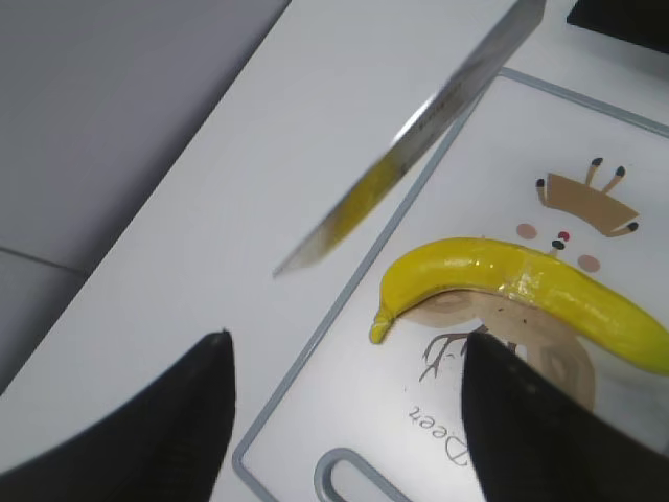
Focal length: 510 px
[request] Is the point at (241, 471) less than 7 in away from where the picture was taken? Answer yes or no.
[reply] No.
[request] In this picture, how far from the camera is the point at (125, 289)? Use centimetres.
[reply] Estimated at 46.7 cm.
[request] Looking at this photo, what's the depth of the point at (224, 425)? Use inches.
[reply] About 4.4 in.
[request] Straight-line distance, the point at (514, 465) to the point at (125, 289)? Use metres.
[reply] Somewhere around 0.438 m.
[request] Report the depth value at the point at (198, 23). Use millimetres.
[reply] 469 mm or so.
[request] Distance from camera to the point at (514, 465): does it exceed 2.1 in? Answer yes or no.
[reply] Yes.
